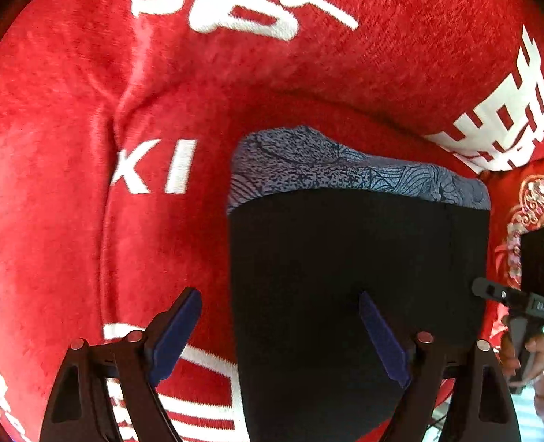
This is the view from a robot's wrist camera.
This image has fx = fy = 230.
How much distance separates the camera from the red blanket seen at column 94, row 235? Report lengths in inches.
5.9in

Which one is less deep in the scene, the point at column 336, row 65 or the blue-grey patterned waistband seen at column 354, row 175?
The blue-grey patterned waistband seen at column 354, row 175

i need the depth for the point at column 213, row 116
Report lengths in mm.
183mm

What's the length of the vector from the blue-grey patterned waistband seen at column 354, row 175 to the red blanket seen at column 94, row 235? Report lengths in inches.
7.8in

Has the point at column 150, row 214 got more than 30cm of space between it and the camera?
No

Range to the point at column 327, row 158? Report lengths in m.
0.110m

